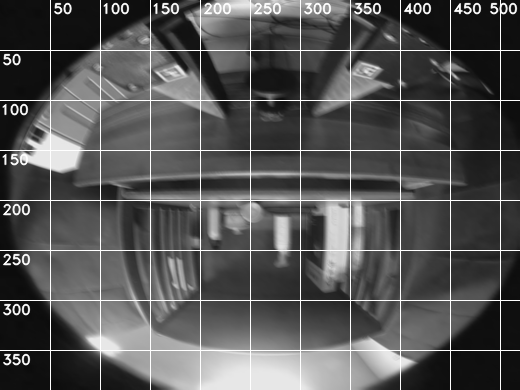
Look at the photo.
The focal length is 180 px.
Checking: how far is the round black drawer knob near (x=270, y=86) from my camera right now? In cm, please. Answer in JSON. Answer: {"value_cm": 10.2}
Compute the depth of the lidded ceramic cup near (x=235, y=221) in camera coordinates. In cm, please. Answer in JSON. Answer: {"value_cm": 47.4}
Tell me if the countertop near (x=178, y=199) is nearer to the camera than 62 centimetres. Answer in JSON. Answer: {"value": true}
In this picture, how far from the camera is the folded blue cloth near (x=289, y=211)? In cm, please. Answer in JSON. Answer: {"value_cm": 44.4}
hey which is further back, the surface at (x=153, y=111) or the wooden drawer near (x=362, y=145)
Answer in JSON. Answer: {"value": "surface at (x=153, y=111)"}
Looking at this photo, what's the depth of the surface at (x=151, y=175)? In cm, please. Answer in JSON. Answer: {"value_cm": 14.0}
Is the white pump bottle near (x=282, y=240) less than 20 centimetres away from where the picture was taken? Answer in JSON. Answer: {"value": false}
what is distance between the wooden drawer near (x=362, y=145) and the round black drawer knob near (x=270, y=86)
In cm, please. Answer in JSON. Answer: {"value_cm": 9.5}
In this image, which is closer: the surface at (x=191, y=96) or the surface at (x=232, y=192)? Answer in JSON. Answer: {"value": "surface at (x=191, y=96)"}
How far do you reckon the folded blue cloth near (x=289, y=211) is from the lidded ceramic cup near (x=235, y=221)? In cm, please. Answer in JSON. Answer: {"value_cm": 14.9}
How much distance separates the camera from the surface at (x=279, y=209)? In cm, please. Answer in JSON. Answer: {"value_cm": 43.6}
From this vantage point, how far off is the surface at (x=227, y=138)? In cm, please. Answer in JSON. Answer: {"value_cm": 13.8}
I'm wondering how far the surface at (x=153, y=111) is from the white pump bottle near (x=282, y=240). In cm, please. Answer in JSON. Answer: {"value_cm": 45.8}
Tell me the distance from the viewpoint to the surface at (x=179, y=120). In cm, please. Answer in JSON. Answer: {"value_cm": 14.6}
